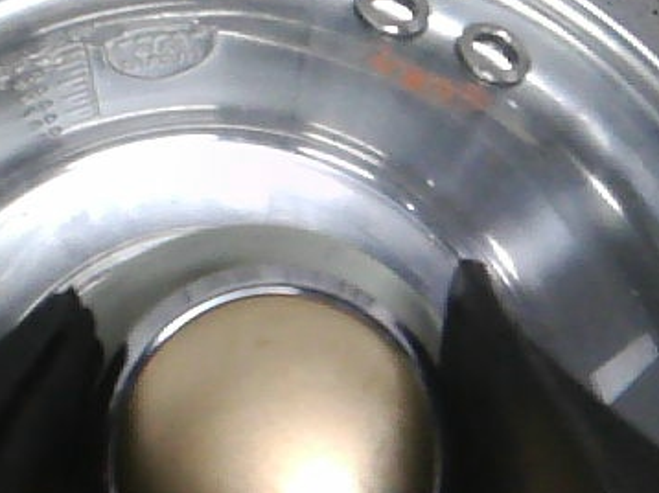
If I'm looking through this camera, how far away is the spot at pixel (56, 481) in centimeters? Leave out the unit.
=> 10.1
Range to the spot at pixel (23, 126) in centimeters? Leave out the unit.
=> 20.7
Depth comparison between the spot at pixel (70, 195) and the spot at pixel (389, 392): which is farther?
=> spot at pixel (70, 195)
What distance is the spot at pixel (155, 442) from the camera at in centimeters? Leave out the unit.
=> 10.5
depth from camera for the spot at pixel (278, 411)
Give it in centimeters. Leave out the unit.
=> 10.7
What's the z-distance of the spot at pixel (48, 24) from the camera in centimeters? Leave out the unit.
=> 19.2
